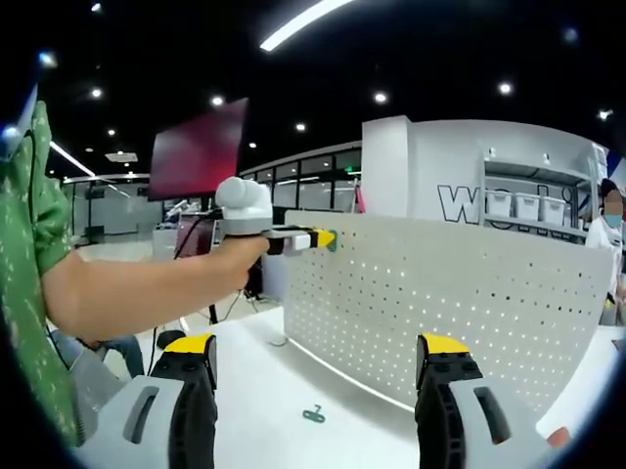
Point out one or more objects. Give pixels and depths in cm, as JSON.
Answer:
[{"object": "plate", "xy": [460, 314], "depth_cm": 24.0}, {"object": "white desk", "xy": [284, 391], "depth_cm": 35.5}]

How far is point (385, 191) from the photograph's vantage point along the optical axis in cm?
254.5

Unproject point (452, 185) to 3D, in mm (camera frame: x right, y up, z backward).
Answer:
(1706, 716, -2119)

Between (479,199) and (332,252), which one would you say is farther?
(479,199)

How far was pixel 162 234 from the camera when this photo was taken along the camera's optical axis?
3.11 meters

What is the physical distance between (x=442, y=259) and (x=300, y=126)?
3.65m

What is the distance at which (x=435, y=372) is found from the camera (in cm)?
5.9

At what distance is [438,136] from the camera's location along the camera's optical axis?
7.046 ft

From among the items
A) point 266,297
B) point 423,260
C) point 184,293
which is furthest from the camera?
point 266,297

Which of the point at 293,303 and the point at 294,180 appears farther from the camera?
the point at 294,180

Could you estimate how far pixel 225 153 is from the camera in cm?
59.6

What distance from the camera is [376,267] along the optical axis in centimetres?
34.7

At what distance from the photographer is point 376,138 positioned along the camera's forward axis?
8.404 feet

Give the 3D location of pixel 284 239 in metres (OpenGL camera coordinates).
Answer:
(-0.045, 0.003, -0.287)

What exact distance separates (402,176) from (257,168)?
4531mm

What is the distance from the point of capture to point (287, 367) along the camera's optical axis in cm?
43.4

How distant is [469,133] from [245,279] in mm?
2973

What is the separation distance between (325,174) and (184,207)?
11.009ft
